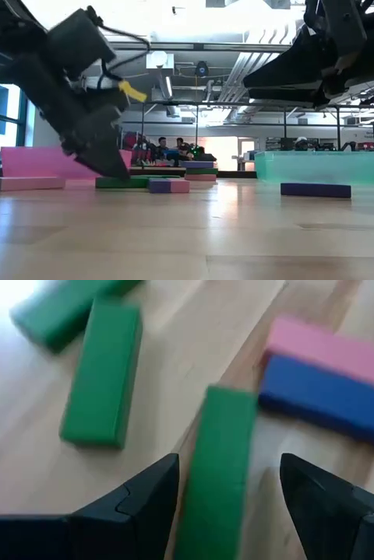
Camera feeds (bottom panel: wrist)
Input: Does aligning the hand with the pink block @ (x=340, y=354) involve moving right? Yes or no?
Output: Yes
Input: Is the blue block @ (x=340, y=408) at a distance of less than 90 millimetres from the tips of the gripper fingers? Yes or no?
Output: Yes
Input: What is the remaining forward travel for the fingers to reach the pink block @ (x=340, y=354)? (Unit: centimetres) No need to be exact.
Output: About 4 centimetres
